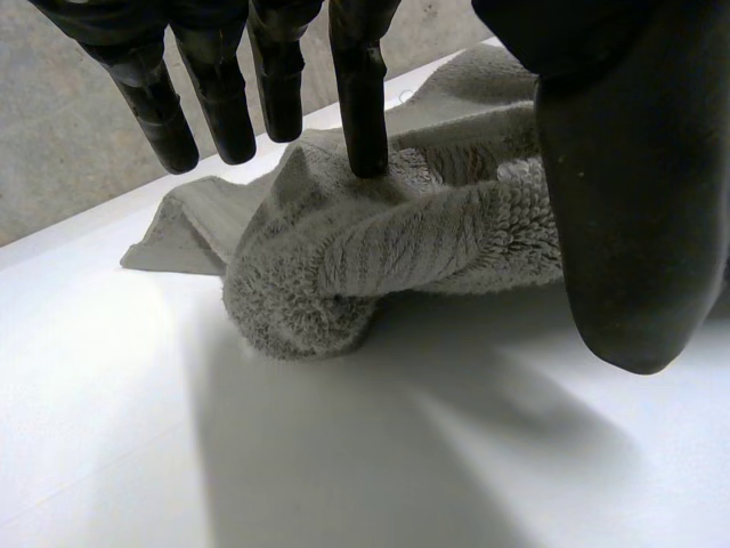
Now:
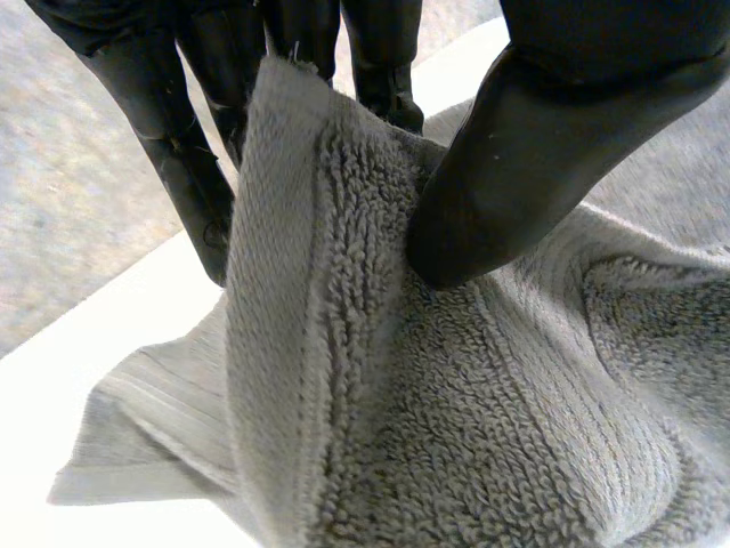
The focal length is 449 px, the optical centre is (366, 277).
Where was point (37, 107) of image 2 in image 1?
out of view
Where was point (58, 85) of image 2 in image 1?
out of view
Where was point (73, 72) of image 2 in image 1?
out of view
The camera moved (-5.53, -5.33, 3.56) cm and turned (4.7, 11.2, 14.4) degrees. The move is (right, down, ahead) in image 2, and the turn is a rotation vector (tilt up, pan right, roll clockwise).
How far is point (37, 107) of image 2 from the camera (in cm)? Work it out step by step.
Match in image 1: out of view, so can't triangulate
Depth by eye ≈ 48.1 cm
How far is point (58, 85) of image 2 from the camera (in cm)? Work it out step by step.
Match in image 1: out of view, so can't triangulate
Depth by eye ≈ 49.0 cm
